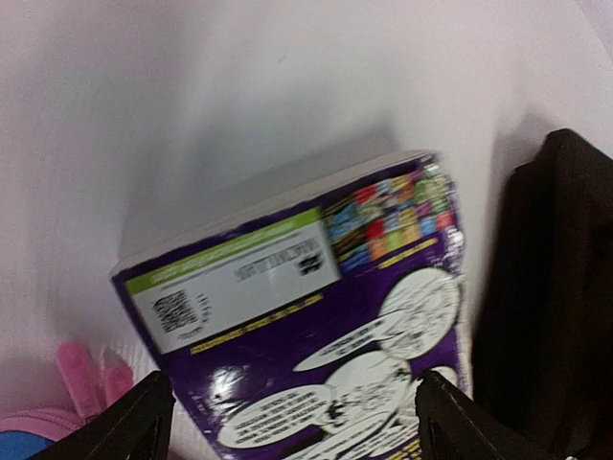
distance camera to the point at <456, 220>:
0.13 m.
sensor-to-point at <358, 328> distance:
0.12 m.
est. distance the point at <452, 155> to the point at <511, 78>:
0.10 m.
